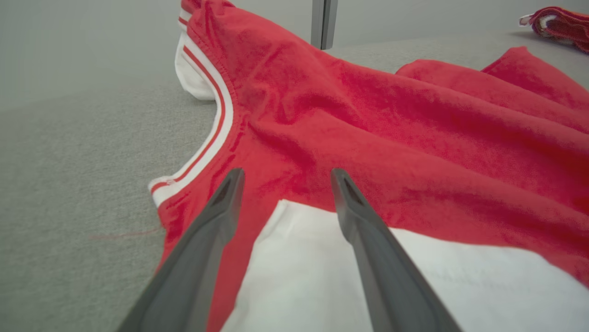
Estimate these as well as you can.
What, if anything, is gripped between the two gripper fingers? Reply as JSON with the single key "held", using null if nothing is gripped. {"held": null}
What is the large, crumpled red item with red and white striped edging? a piece of clothing
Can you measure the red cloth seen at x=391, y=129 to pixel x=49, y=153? 27.7 centimeters.
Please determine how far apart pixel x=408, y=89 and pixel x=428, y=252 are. 10.8 centimeters.
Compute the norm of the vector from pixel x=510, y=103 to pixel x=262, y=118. 19.0 centimeters.
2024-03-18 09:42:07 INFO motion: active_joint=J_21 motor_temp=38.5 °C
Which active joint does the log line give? J_21
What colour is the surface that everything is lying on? The surface is grey.
